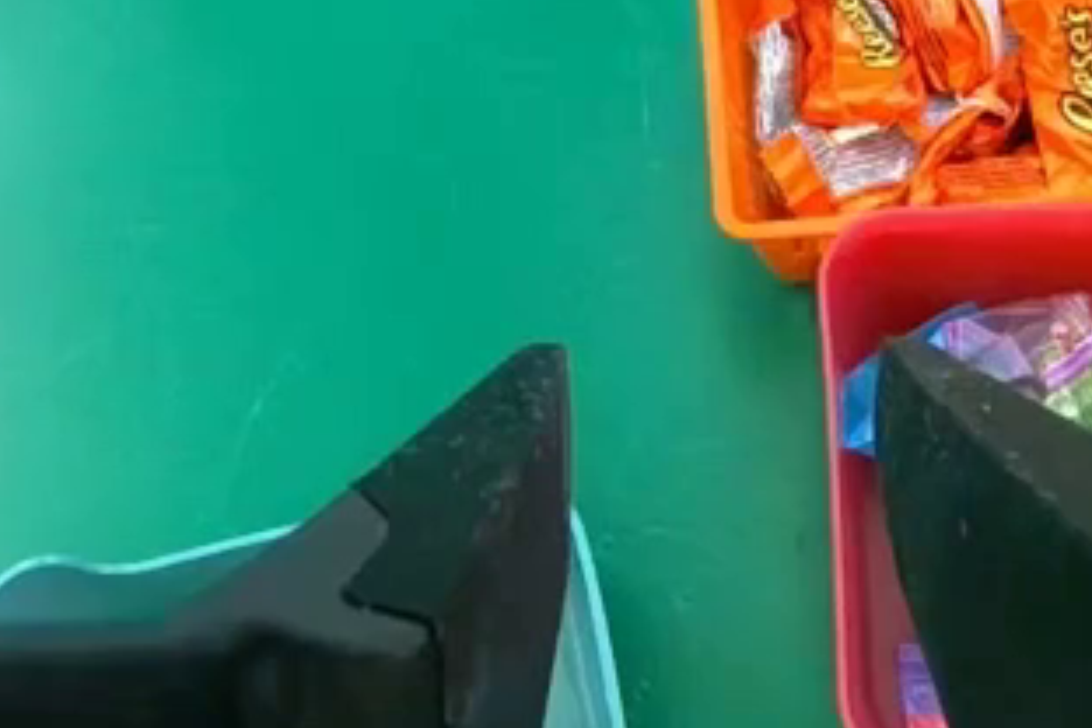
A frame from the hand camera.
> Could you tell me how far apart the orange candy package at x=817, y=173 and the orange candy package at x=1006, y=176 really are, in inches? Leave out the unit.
2.0
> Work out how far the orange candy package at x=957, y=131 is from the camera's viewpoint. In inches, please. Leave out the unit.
12.1
